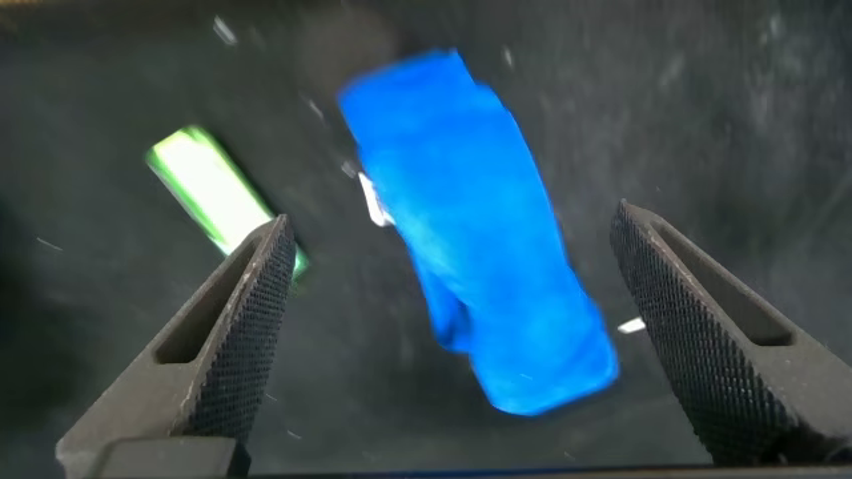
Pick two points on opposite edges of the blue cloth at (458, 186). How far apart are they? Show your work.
Physical size ≈ 20.1 cm
Endpoints: (404, 62), (553, 406)
Size in pixels = √((553 − 404)² + (406 − 62)²) = 375 px
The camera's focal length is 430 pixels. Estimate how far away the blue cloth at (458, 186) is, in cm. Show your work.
Depth = focal length × physical size / size in pixels = 430 × 20.1 / 375 = 23.0 cm
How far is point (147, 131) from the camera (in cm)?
20.9
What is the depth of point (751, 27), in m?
0.31
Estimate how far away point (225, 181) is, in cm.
20.6
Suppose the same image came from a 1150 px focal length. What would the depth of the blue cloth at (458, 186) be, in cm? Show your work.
Depth = focal length × physical size / size in pixels = 1150 × 20.1 / 375 = 61.6 cm
